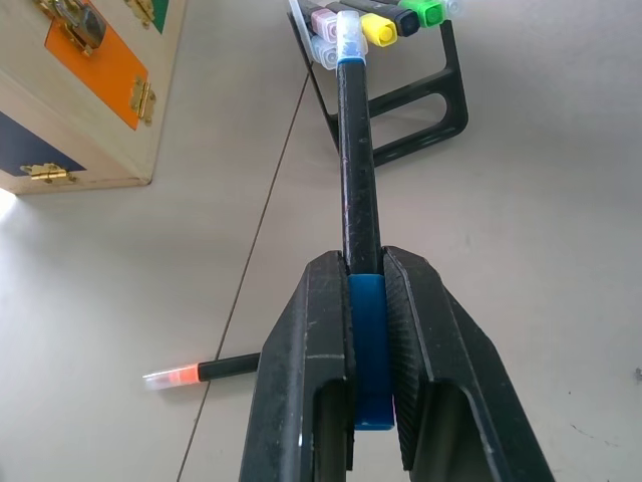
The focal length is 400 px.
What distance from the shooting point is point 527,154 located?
0.225 meters

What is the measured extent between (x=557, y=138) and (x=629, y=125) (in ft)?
0.126

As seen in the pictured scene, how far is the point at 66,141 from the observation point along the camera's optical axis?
0.225m

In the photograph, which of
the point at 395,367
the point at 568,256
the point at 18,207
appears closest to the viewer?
the point at 395,367

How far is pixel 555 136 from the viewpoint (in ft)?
0.739

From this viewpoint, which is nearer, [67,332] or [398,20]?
[398,20]

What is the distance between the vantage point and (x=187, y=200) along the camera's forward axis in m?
0.262

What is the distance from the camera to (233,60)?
29.8 centimetres

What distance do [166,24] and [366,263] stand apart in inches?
11.71

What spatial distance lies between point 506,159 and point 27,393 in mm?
314

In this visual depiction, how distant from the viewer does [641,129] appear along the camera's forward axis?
0.710 feet

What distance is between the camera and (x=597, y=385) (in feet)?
0.587

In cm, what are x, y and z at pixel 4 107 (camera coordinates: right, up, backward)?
(-16.2, 7.0, -20.0)

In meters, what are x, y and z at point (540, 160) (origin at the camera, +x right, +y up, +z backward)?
(0.124, 0.047, -0.222)

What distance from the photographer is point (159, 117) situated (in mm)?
285

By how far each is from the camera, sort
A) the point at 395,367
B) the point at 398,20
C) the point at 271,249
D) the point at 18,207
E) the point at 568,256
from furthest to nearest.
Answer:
1. the point at 18,207
2. the point at 271,249
3. the point at 568,256
4. the point at 398,20
5. the point at 395,367

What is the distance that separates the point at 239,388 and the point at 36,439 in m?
0.123

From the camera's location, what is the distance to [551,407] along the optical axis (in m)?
0.179

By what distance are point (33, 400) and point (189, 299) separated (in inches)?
4.30

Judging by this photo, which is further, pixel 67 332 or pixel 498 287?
pixel 67 332

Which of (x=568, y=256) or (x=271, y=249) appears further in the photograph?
(x=271, y=249)

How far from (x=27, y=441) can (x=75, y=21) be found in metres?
0.232

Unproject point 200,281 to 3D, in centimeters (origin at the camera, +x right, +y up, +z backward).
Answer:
(-7.3, -2.3, -23.8)
